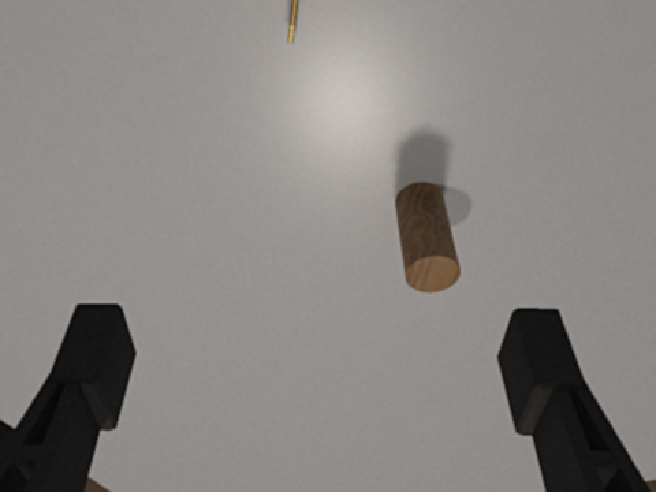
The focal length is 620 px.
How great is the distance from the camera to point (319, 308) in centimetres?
46.6

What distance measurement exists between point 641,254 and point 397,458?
0.328 m

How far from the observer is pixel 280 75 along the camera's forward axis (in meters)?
0.330

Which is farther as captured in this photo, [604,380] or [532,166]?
[604,380]

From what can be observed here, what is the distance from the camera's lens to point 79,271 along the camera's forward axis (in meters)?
0.434

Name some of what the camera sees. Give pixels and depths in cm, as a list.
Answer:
- cylinder (427, 238): 34.7 cm

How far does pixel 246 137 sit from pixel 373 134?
73 millimetres

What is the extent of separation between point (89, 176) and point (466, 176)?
0.230 meters

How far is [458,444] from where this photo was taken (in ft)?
2.025

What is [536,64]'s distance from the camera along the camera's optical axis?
1.079 ft

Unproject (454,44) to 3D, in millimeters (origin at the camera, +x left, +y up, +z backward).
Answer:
(-65, 103, -320)

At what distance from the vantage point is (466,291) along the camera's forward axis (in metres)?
0.455

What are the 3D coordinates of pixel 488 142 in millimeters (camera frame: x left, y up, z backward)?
(-93, 60, -363)

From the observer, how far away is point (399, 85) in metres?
0.336

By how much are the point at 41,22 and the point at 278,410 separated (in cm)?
38.3

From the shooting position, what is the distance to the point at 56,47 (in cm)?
31.6

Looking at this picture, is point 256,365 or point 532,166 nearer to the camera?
point 532,166
